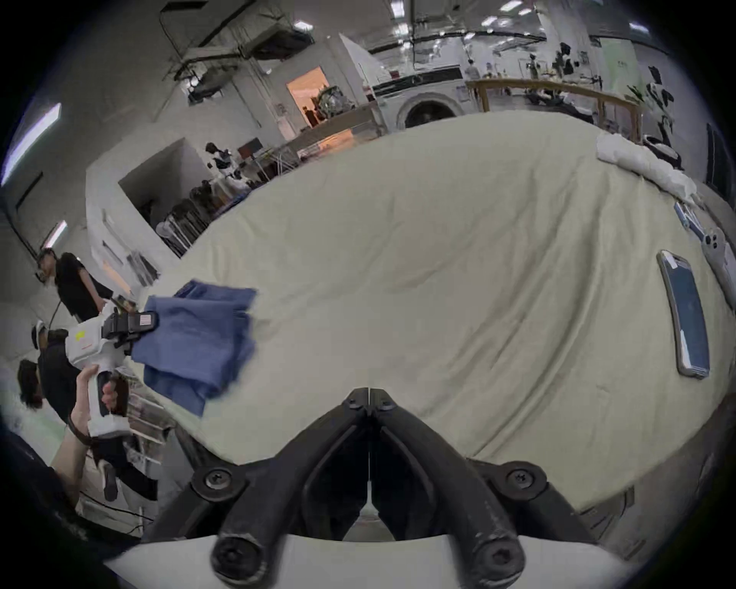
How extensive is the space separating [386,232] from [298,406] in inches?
9.88

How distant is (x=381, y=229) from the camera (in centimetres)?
31.7

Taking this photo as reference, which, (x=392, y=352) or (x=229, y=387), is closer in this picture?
(x=392, y=352)

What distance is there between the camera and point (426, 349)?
185 millimetres

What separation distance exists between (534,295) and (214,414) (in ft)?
1.34

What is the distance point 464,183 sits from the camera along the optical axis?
31.3 cm

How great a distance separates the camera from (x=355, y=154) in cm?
71.1

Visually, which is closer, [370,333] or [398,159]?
[370,333]

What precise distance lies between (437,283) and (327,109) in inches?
72.18

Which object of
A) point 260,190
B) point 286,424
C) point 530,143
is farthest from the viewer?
point 260,190

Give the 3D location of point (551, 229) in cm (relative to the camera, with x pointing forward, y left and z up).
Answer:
(19.2, -21.9, 7.8)

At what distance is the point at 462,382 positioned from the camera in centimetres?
15.5

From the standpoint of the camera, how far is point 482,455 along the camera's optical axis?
0.377ft

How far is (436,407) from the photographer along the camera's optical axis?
0.15 m

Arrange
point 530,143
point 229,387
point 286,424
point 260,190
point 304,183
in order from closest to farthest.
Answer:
point 286,424
point 229,387
point 530,143
point 304,183
point 260,190

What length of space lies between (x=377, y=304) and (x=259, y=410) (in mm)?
184

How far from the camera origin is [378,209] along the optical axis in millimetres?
357

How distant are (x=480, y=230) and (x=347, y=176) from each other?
0.44 metres

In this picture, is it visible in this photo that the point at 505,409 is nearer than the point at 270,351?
Yes

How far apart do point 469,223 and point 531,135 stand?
18.58 inches

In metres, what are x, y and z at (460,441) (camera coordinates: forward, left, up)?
(0.128, -0.068, -0.108)

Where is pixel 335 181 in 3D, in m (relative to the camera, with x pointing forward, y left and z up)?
(0.550, 0.091, 0.316)

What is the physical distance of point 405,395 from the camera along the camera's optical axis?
0.553 feet
